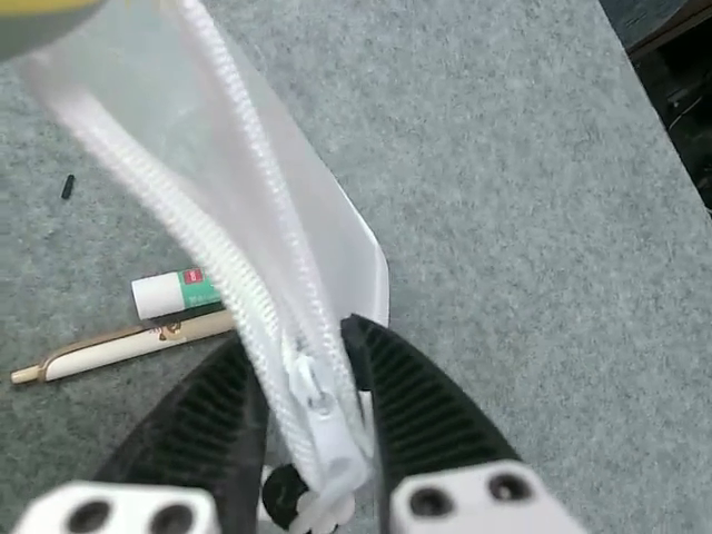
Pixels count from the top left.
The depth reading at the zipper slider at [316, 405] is 10.9 centimeters.
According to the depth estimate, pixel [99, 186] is 25.2 centimeters from the camera.
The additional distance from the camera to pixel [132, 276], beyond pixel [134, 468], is 17.2 centimeters.
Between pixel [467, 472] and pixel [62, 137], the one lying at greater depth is pixel [62, 137].
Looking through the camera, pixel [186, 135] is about 9.9 centimeters away.
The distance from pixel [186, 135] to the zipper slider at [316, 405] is 6.2 centimeters.
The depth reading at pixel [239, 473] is 8.4 centimeters.
